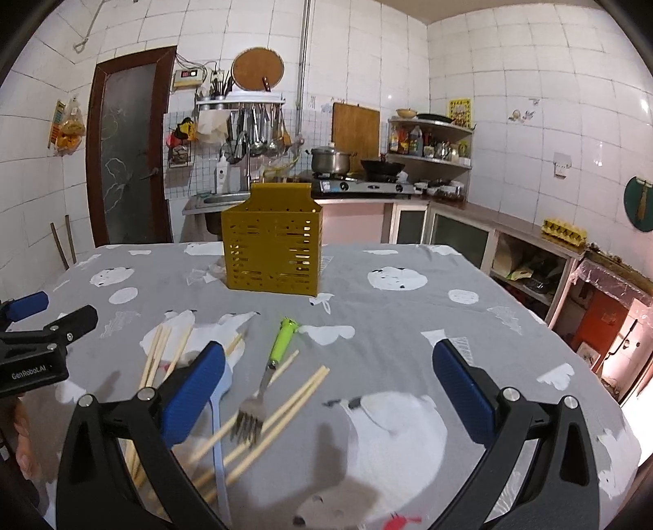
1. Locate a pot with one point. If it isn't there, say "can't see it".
(x=331, y=161)
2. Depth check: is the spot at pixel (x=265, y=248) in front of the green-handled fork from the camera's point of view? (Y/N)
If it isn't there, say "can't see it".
N
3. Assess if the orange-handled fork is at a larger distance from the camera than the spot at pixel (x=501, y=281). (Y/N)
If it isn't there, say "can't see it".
can't see it
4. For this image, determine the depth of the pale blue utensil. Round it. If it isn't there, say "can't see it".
17 cm
